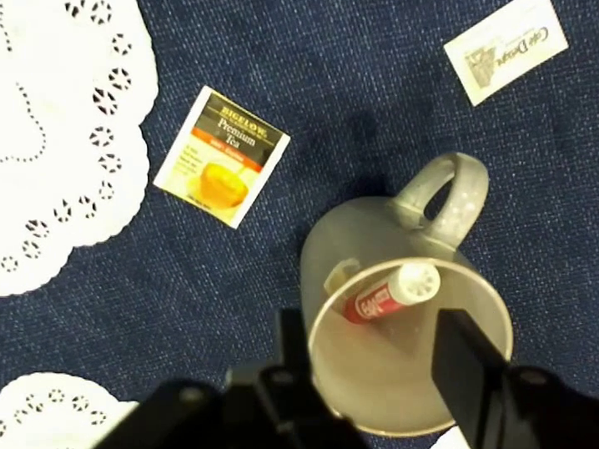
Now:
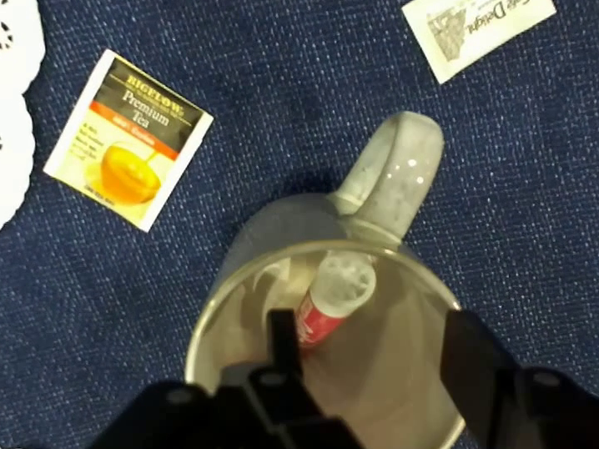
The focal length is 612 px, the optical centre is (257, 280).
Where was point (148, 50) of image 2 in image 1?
[239, 86]
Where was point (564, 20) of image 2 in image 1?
[574, 52]
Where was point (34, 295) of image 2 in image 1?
[144, 280]
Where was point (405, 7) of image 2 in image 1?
[446, 46]
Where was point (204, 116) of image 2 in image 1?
[283, 136]
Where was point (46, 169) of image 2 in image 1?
[155, 182]
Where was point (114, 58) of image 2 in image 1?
[211, 92]
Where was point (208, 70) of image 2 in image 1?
[287, 101]
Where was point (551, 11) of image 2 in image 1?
[564, 45]
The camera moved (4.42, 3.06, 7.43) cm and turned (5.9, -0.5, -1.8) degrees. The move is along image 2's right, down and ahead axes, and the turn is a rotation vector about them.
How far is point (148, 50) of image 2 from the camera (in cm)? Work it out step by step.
In image 1: (239, 86)
Lens distortion: small
Corrected for the turn = (239, 86) rotated by (-5.9, 0.5, 1.8) degrees = (250, 153)
Parallax in y = 153 − 50 = 103 px
Pixels from centre = 153 − 280 = -127 px
Depth = (focal length × move down − pixels from centre × move ahead) ÷ parallax = (612 × 3.06 − (-127) × 7.43) ÷ 103 = (1872.72 − (-943.61)) ÷ 103 = 2816.33 ÷ 103 = 27.3 cm
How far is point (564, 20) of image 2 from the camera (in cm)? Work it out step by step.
In image 1: (574, 52)
Lens distortion: small
Corrected for the turn = (574, 52) rotated by (-5.9, 0.5, 1.8) degrees = (577, 130)
Parallax in y = 130 − 20 = 110 px
Pixels from centre = 130 − 280 = -150 px
Depth = (focal length × move down − pixels from centre × move ahead) ÷ parallax = (612 × 3.06 − (-150) × 7.43) ÷ 110 = (1872.72 − (-1114.5)) ÷ 110 = 2987.22 ÷ 110 = 27.2 cm
